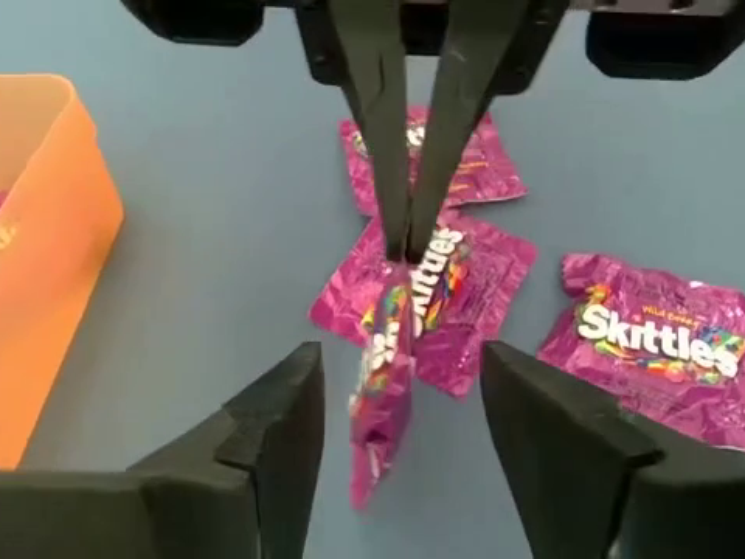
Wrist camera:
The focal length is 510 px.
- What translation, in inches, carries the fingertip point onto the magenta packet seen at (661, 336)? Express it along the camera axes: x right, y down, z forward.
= 4.2, 0.0, 3.2
